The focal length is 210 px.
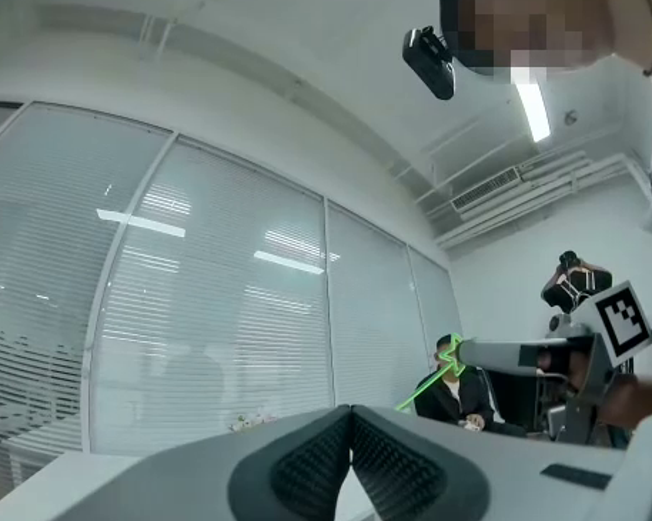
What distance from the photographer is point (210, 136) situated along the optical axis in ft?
4.246

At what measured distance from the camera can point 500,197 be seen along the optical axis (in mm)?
2257

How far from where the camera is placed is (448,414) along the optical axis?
3.058 ft

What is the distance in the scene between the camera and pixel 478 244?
108.19 inches

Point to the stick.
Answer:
[430,383]

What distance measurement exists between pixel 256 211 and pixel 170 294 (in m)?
0.675

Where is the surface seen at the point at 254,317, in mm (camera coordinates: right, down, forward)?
(-346, 266, 988)

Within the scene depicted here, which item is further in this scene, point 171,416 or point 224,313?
point 224,313

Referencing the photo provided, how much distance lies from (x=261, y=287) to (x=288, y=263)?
239 millimetres

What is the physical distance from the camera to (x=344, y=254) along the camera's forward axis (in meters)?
1.578

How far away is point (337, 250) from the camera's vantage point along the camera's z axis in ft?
5.085

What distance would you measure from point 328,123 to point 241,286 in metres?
2.259

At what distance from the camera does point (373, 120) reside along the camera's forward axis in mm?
2193

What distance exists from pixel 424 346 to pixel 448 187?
2.366m

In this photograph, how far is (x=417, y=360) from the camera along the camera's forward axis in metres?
1.566

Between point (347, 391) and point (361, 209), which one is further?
point (361, 209)

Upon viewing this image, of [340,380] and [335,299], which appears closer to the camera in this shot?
[340,380]

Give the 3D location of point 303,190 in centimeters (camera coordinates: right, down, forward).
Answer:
(-17.5, -53.1, 163.3)
